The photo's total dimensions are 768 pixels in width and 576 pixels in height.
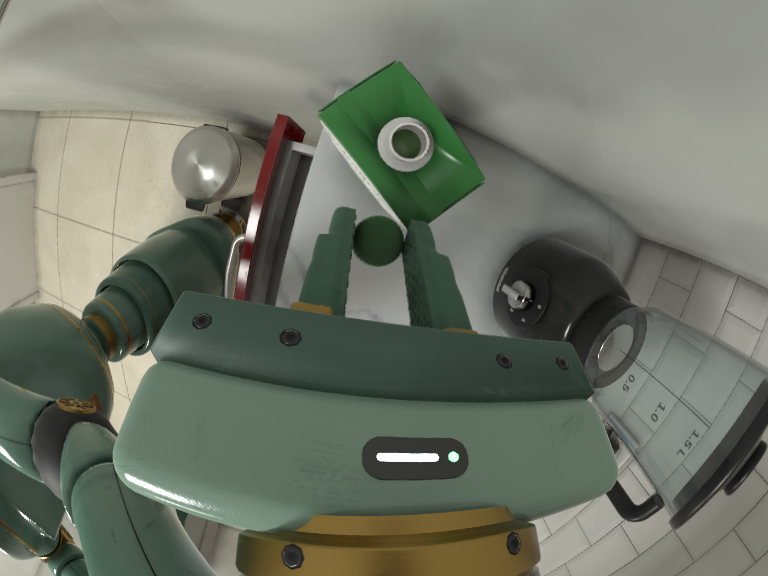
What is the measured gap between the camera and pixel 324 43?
7.54 inches

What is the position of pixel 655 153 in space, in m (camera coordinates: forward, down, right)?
(0.141, -0.103, 0.209)

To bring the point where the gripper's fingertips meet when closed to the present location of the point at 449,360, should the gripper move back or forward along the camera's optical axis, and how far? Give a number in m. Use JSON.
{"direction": "back", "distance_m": 0.086}

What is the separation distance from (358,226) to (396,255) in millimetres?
24

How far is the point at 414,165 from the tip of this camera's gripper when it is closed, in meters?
0.044

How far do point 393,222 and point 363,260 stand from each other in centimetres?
2.4

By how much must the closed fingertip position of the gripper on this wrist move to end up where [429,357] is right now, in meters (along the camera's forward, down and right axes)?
(-0.086, 0.045, 0.012)

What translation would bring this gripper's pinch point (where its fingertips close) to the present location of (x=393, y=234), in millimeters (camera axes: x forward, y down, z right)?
(-4, 3, 7)

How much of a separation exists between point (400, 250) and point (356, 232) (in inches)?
0.93

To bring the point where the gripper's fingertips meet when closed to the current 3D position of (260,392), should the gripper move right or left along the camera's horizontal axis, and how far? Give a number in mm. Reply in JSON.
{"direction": "left", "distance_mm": 20}

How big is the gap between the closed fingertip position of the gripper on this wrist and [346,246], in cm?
4.1

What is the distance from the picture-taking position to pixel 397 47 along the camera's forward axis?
0.174 meters

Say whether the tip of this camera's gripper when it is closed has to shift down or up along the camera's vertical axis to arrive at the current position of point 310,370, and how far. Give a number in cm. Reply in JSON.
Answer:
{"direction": "down", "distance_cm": 4.6}

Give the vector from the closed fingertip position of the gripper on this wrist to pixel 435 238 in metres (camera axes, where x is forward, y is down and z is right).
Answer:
(0.220, -0.034, 0.068)

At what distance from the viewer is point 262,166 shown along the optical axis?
1.169 ft

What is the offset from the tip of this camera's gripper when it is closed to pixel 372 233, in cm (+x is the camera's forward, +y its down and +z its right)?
(-0.6, 0.3, -0.4)

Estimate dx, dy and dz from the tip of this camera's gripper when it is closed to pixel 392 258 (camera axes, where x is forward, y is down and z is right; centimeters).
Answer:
(-0.3, 1.5, 0.6)

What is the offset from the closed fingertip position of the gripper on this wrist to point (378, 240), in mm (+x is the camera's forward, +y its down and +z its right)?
(-5, 6, -1)

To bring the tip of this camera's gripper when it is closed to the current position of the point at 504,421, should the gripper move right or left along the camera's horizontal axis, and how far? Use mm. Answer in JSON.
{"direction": "right", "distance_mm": 27}

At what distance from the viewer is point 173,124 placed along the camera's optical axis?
93.6 cm
